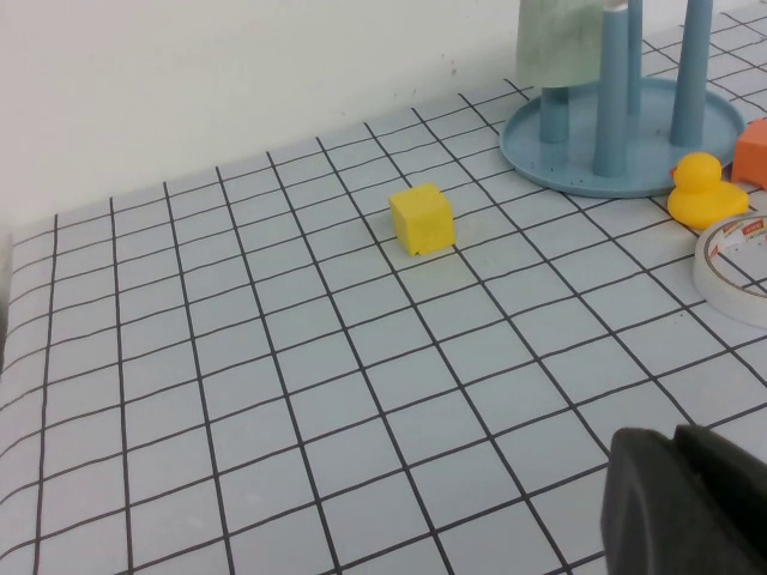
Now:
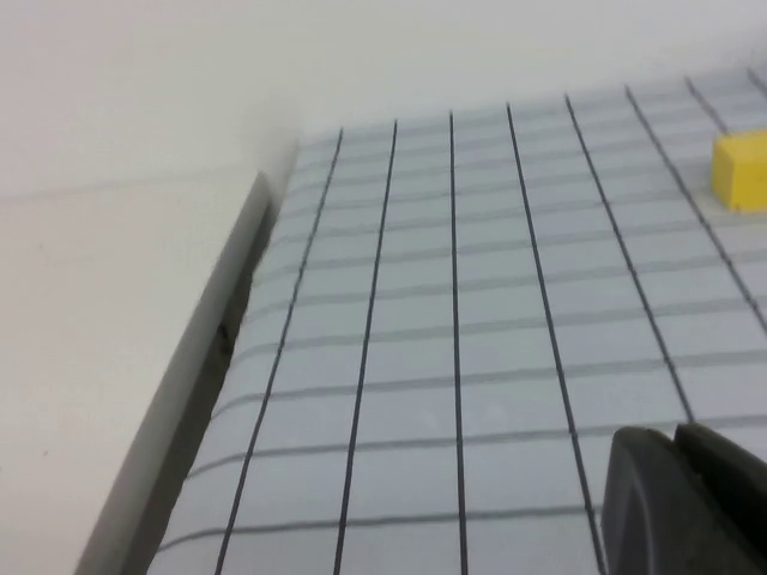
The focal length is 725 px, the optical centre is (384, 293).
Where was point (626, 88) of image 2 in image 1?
[317, 140]
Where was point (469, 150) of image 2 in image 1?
[189, 223]
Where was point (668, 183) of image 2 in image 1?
[363, 235]
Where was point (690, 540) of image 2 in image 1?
on the gripper
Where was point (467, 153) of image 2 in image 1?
[188, 227]
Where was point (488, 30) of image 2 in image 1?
[181, 110]
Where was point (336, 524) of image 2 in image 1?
out of view
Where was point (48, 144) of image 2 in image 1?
out of view
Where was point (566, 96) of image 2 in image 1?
[268, 154]
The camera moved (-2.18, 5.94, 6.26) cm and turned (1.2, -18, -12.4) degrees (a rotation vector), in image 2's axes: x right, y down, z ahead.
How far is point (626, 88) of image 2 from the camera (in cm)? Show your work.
In image 1: (317, 140)
Lens distortion: small
With the camera's turn undone = (317, 140) rotated by (-1.2, 18, 12.4) degrees = (580, 166)
Shift in y = 166 - 88 = 78 px
Pixels from centre = 166 - 293 = -127 px
Depth = (focal length * move down - pixels from centre * move ahead) / shift = (725 * 5.94 - (-127) * 6.26) / 78 = (4306.5 - (-795.02)) / 78 = 5101.52 / 78 = 65.4 cm
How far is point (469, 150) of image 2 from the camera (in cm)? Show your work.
In image 1: (189, 223)
Lens distortion: small
With the camera's turn undone = (189, 223) rotated by (-1.2, 18, 12.4) degrees = (437, 225)
Shift in y = 225 - 150 = 75 px
Pixels from centre = 225 - 293 = -68 px
Depth = (focal length * move down - pixels from centre * move ahead) / shift = (725 * 5.94 - (-68) * 6.26) / 75 = (4306.5 - (-425.68)) / 75 = 4732.18 / 75 = 63.1 cm
